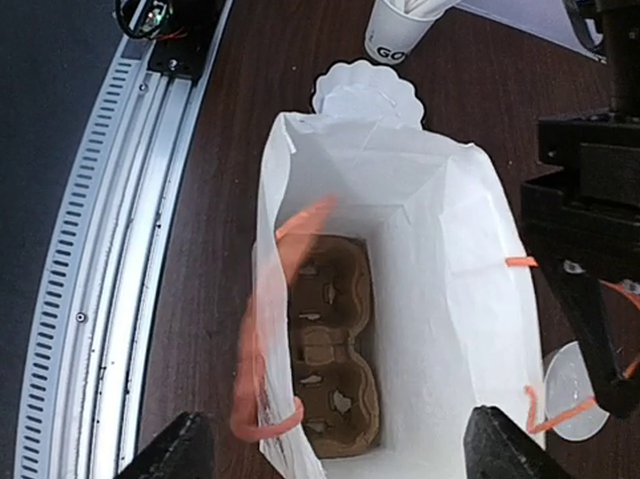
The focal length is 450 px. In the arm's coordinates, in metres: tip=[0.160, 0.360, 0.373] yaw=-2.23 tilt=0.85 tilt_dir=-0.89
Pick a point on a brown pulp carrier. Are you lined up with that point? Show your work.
Brown pulp carrier: at (333, 346)
Going straight down, the gripper lands at: (248, 392)
Offset right in the image ~ 0.078 m
Offset up in the image ~ 0.046 m
Image right, in the arm's axes = (cos(yaw), sin(yaw)) = (cos(-2.23), sin(-2.23)) = (-0.612, -0.790)
Image up, in the arm's axes = (-sin(yaw), cos(yaw)) = (0.790, -0.612)
Move = offset right * image right + offset up * image up = 0.078 * (-0.612, -0.790) + 0.046 * (0.790, -0.612) = (-0.011, -0.090) m
Goal = tip + move = (0.160, 0.360) + (-0.011, -0.090) = (0.149, 0.270) m
Length of the move = sqrt((-0.011)**2 + (-0.090)**2) = 0.091 m
Lined up (within 0.02 m)? 0.091 >= 0.02, so no
